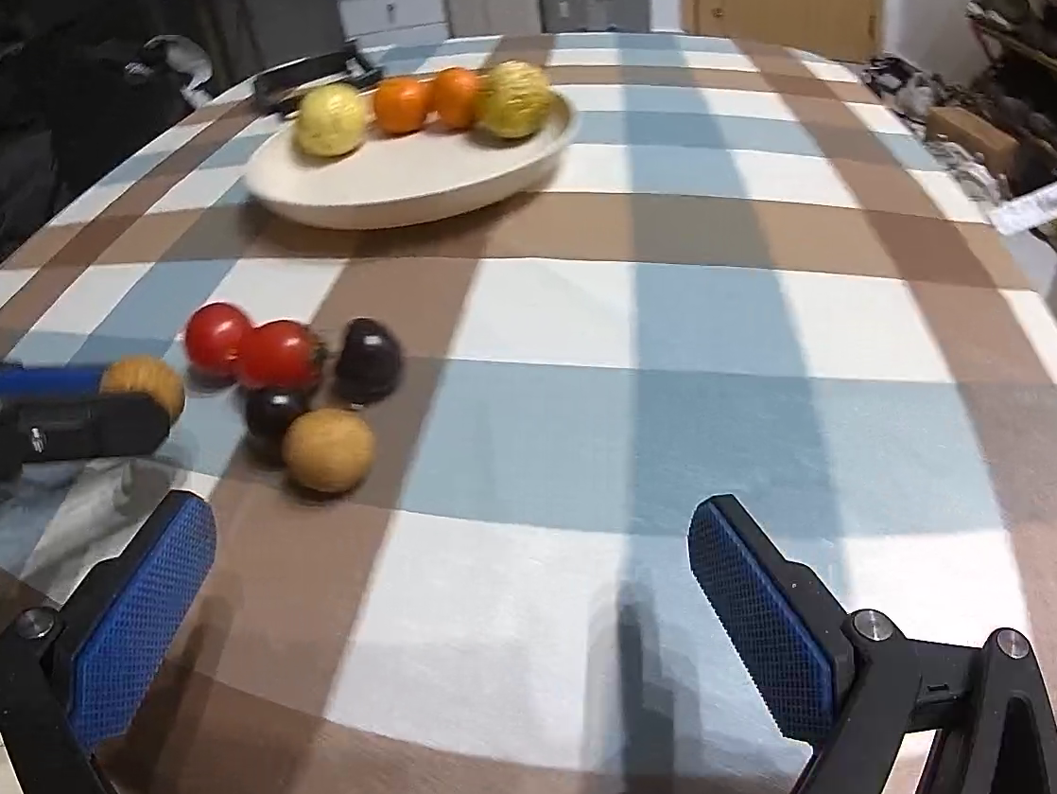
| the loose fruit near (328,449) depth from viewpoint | 16 centimeters |
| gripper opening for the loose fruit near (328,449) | 3 centimeters |
